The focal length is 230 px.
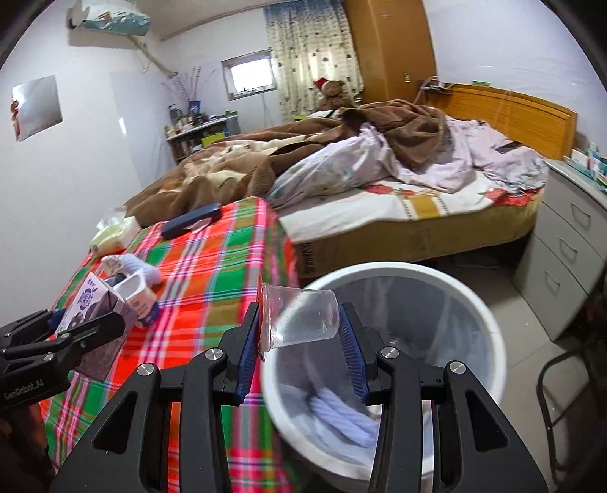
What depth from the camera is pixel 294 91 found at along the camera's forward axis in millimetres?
2103

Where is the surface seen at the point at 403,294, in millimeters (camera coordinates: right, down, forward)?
(137, 55, 275)

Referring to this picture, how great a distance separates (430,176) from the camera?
0.694m

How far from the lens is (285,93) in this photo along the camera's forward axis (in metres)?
2.123

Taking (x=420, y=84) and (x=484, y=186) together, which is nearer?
(x=484, y=186)

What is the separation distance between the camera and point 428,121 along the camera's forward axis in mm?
767

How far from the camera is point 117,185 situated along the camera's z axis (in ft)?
4.338

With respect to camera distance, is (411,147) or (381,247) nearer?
(381,247)

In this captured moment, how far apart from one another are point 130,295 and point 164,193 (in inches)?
21.07

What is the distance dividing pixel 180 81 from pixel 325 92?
66.13 inches

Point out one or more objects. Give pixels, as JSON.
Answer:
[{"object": "clear cup", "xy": [300, 321]}]

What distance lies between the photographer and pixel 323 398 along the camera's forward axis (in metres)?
0.250

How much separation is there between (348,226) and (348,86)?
228.3 cm

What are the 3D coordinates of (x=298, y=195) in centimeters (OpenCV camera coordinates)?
(0.4, -16.2, 67.2)

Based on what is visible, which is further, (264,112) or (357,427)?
(264,112)

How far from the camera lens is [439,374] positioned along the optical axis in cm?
6.3

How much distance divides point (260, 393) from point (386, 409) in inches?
6.21

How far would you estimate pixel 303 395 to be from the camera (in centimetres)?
24.6
